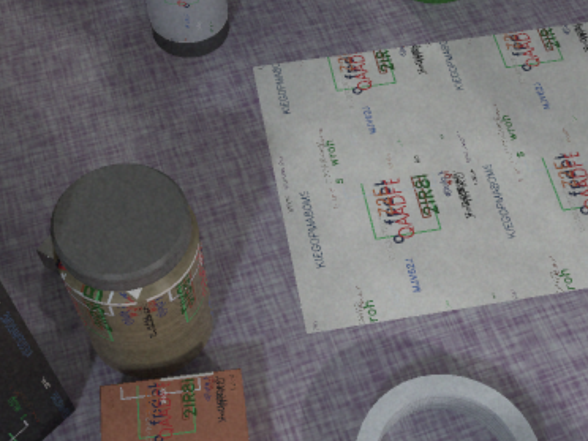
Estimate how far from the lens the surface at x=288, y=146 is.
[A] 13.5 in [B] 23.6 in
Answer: [B]
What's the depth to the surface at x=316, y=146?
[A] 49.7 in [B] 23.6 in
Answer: [B]
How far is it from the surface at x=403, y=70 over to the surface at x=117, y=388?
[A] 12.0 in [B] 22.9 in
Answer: [A]
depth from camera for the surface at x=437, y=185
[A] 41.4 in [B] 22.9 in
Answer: [B]
